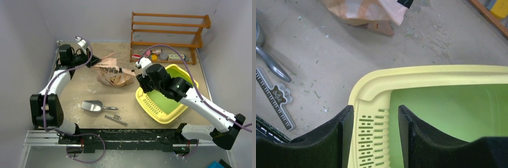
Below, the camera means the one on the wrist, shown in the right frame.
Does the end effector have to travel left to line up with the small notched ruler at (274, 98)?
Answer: yes
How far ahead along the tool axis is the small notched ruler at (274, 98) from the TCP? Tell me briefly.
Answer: Roughly 12.9 cm ahead of the tips.
